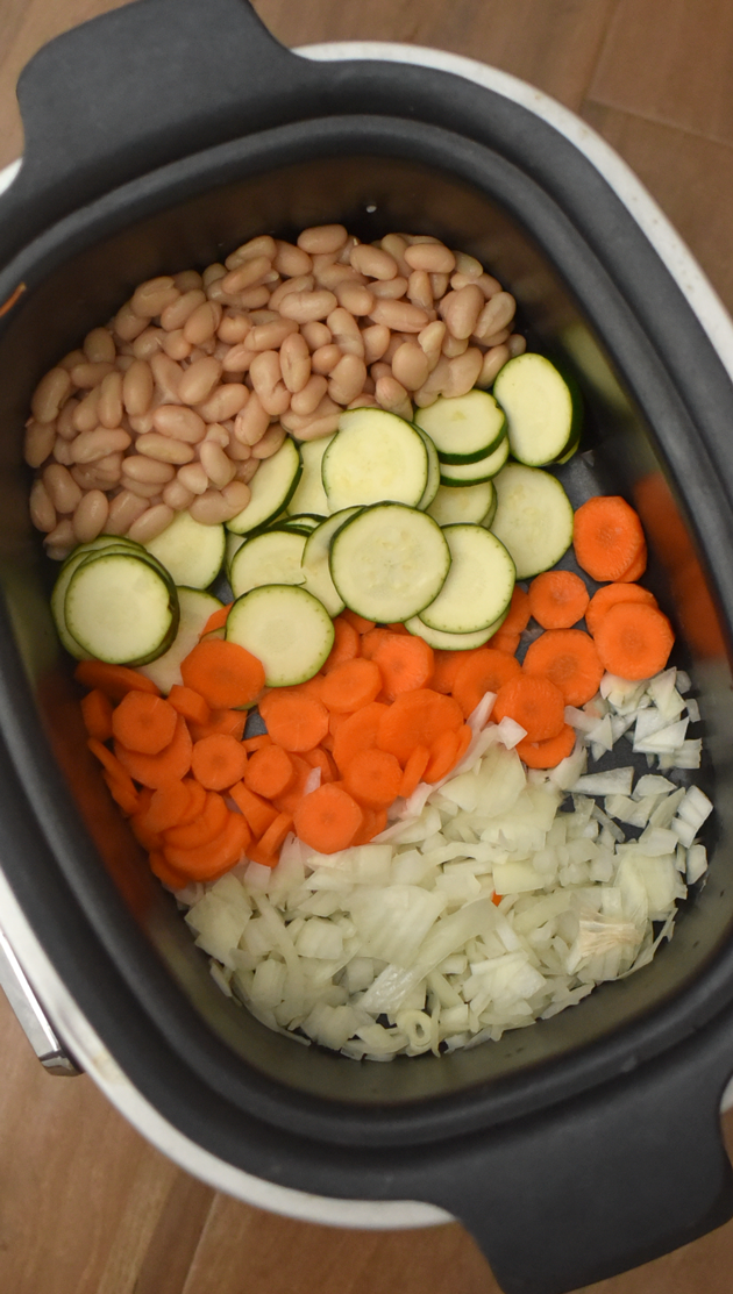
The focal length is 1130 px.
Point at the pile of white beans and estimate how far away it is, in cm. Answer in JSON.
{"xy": [250, 373], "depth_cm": 41.1}
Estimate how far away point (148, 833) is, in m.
0.41
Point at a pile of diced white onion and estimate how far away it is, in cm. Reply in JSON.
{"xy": [446, 883], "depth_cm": 41.1}
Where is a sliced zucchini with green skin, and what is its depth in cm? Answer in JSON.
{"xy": [389, 562], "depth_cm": 41.1}
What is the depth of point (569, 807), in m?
0.44
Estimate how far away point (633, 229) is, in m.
0.37
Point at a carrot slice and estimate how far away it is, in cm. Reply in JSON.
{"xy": [606, 536], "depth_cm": 43.2}
